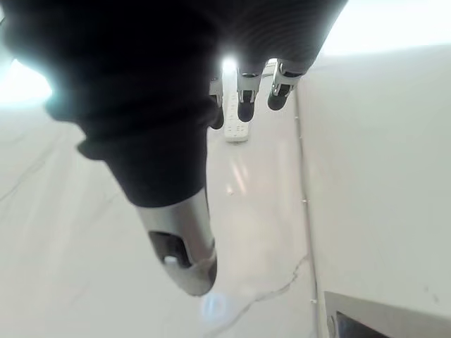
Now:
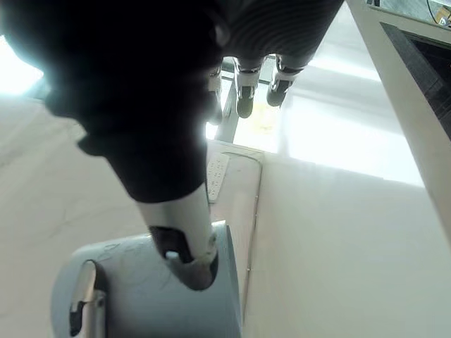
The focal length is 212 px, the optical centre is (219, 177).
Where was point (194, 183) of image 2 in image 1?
on the gripper
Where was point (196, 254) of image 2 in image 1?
on the gripper
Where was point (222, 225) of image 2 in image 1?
moved
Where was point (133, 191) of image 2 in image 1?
on the gripper
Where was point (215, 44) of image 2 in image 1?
on the gripper
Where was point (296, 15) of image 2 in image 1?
on the gripper
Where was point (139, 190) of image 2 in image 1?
on the gripper
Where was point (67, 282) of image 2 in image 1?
moved
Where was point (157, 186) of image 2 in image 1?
on the gripper
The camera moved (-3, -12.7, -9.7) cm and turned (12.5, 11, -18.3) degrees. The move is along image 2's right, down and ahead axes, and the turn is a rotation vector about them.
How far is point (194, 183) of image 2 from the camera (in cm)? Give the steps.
Match in image 1: it moves with the camera, so can't triangulate
Estimated depth: about 6.8 cm
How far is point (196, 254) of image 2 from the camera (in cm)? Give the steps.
Match in image 1: it moves with the camera, so can't triangulate
Estimated depth: about 7.8 cm
